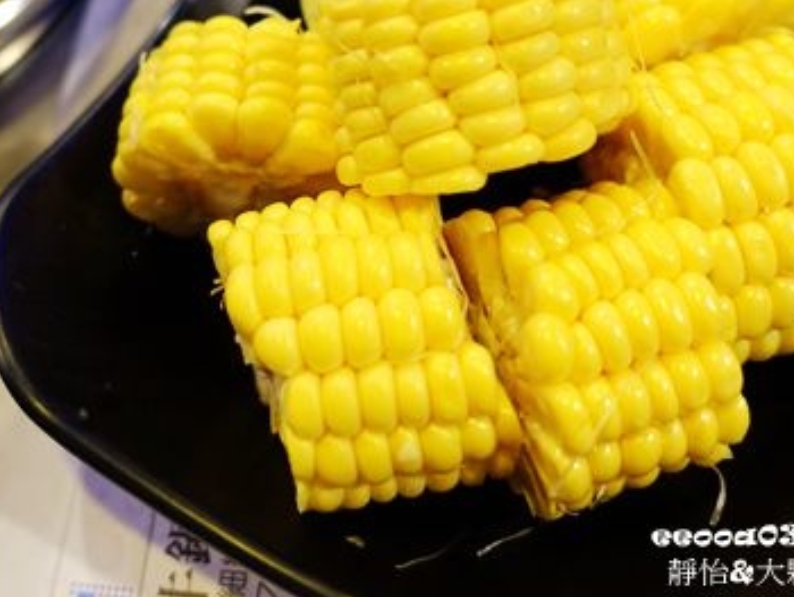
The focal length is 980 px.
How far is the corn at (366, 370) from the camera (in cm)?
16.6
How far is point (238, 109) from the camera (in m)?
0.185
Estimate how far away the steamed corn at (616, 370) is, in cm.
16.5
